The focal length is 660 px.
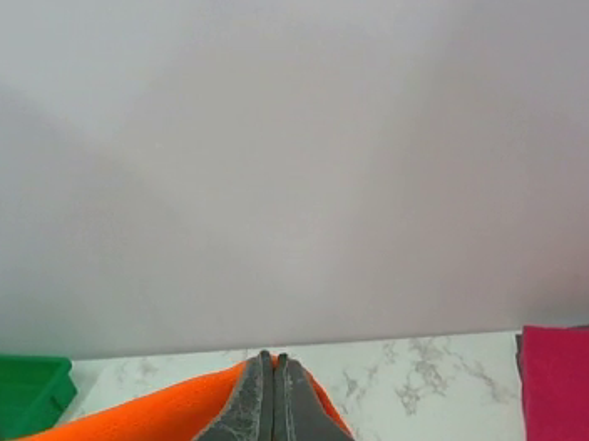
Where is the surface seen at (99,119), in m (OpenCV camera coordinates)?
(-0.235, -0.121, 0.799)

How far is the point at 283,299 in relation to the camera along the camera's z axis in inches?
35.68

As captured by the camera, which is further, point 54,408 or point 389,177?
point 54,408

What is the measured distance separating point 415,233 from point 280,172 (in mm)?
180

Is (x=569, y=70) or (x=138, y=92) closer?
(x=569, y=70)

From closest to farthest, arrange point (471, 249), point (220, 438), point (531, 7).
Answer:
point (220, 438)
point (531, 7)
point (471, 249)

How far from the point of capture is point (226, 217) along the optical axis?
84.5cm

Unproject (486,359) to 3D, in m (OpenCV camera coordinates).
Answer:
(0.245, 0.179, 0.826)

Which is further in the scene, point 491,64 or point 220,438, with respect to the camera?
point 491,64

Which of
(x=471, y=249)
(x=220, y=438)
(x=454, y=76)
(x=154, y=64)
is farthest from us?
(x=471, y=249)

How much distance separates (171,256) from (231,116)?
0.786ft

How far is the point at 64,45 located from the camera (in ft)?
2.475

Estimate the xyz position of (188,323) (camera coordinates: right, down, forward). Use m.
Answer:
(-0.160, 0.155, 0.972)

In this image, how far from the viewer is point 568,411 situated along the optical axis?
0.687m

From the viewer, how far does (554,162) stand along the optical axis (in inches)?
28.30

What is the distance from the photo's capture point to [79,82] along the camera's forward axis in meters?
0.777

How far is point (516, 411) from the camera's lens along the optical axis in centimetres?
74.8

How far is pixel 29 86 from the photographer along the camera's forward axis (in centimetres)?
79.3

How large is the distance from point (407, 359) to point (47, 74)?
1.886ft

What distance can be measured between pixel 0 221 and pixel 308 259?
44.5cm

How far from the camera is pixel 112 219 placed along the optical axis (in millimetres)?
885

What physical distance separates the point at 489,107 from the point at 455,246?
183 mm

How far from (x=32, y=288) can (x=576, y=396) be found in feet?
2.538
